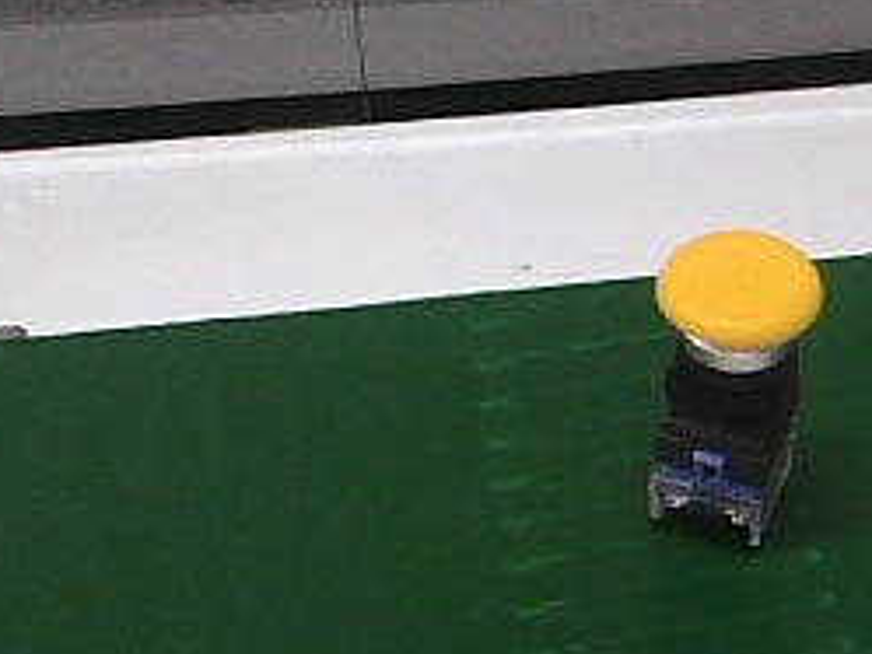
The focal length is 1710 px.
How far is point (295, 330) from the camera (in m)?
0.484
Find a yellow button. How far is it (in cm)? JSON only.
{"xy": [733, 288], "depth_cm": 38.1}
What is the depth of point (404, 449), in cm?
45.4
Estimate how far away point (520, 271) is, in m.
0.606
